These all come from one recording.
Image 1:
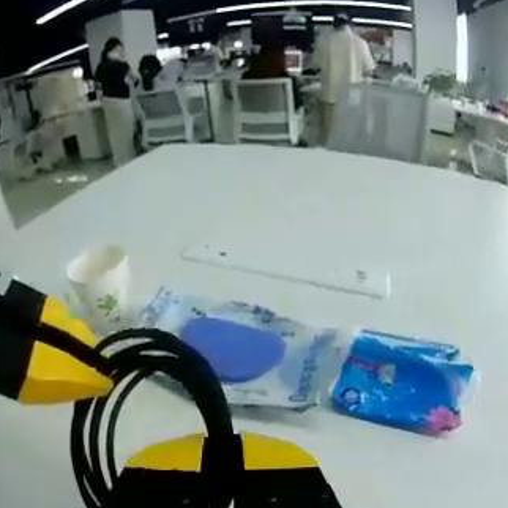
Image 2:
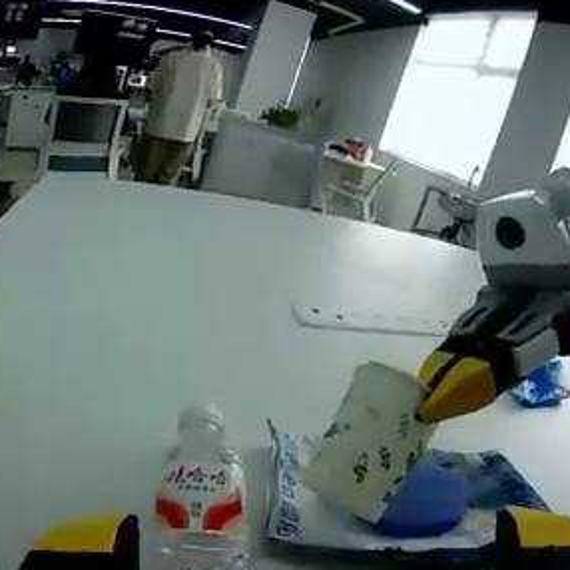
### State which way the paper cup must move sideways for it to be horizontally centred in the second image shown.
left

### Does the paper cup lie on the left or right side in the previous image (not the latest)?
left

